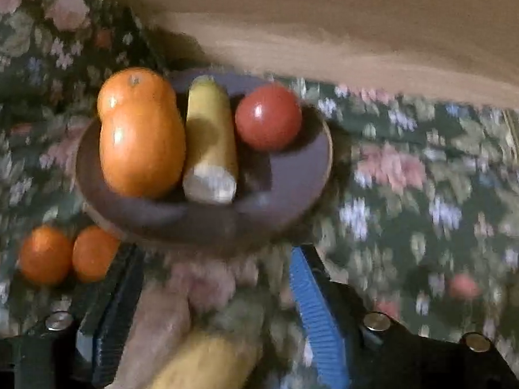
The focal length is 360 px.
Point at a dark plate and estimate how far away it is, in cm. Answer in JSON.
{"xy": [282, 189], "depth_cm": 24.1}
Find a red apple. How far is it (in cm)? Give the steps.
Location: (268, 115)
Edges: (268, 82), (268, 152)
Span in the image = 152 − 82 = 70 px
True span ≈ 5.1 cm
Depth = focal length × true span ÷ span in the image = 360 × 5.1 ÷ 70 = 26.2 cm
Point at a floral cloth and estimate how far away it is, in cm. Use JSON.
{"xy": [427, 199], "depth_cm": 23.3}
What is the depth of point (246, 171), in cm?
26.1
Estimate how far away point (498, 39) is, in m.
0.248
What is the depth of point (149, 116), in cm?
20.8
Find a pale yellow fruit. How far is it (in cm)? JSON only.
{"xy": [210, 136], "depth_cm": 23.8}
